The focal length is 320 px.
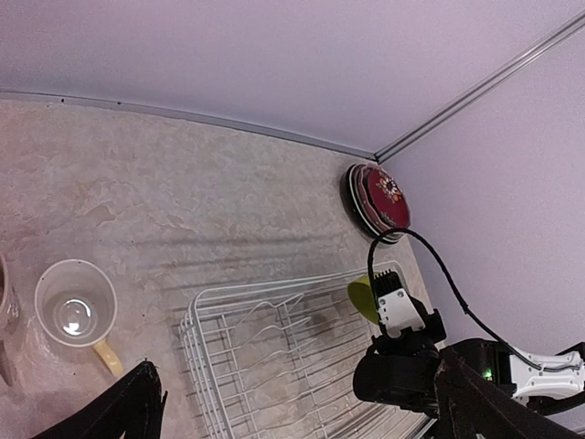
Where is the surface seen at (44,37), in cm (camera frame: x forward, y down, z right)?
(30.8, -25.7, -35.2)

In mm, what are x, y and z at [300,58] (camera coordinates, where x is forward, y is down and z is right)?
(541, -296, 13)

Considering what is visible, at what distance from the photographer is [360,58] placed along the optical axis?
1.911ft

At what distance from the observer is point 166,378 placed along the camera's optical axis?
344 millimetres

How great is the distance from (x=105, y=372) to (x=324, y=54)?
2.000 ft

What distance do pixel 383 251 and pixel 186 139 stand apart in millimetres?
517

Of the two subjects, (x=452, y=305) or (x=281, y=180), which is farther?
(x=452, y=305)

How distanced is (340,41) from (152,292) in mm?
517

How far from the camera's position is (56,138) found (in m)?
0.369

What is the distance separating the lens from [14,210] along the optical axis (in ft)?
0.975

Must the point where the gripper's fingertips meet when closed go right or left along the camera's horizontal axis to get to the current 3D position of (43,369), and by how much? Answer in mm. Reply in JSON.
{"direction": "left", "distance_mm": 277}

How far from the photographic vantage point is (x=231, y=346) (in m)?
0.422

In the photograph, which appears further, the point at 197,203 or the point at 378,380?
the point at 197,203

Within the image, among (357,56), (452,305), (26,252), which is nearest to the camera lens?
(26,252)

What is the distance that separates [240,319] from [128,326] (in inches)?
6.47

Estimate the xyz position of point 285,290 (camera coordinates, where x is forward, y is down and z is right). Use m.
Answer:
(0.528, 0.116, -0.013)

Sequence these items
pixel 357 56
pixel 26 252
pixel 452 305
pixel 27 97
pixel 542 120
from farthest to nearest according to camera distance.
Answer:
pixel 452 305 > pixel 542 120 > pixel 357 56 > pixel 27 97 > pixel 26 252

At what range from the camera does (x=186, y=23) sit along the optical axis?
0.397 m

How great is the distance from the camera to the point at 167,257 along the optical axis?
1.378ft

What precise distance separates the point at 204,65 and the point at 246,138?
7.01 inches

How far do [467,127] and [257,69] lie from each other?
63.1 centimetres

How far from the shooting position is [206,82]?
0.529 m

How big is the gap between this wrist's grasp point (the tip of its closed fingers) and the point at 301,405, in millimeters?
420

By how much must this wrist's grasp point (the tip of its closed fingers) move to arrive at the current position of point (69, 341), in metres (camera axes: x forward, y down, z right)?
(0.183, 0.082, -0.247)

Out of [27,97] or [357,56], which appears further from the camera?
[357,56]

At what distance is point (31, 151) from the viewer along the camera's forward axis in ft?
1.106

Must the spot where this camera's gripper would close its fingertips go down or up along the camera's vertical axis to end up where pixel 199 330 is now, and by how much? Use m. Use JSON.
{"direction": "down", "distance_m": 0.076}
